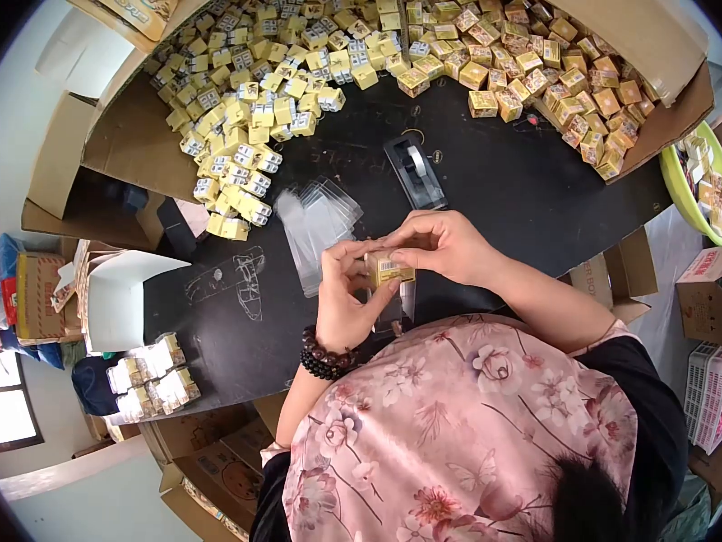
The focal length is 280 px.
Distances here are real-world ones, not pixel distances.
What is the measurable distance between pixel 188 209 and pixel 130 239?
1.361 ft

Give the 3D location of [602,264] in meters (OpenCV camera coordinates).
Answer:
(0.765, -0.026, 0.628)

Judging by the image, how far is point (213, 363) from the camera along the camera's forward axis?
22.61 inches

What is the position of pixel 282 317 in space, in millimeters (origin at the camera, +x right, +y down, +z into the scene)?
(-155, 91, 524)

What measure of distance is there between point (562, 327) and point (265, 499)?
40.8 centimetres

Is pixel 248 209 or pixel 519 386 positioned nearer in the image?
pixel 519 386

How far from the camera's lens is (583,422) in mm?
126

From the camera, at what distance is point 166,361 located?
562 mm

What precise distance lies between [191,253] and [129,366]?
1.430ft

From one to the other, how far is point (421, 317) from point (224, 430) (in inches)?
46.74

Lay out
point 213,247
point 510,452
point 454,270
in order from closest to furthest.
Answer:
point 510,452 < point 454,270 < point 213,247

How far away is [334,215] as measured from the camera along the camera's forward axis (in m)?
0.501

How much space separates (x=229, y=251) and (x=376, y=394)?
1.569ft

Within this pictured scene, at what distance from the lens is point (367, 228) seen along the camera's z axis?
19.35 inches

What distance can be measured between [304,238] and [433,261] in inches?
11.73

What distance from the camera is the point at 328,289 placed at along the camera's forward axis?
295 millimetres

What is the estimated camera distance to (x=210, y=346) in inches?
22.81

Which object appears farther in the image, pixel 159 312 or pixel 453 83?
pixel 159 312

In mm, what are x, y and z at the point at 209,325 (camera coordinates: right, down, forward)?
(-364, 128, 586)

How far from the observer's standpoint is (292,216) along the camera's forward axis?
1.719 ft

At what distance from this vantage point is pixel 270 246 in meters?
0.544

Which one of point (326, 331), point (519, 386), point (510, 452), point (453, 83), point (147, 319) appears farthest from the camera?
point (147, 319)

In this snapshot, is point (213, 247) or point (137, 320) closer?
point (213, 247)
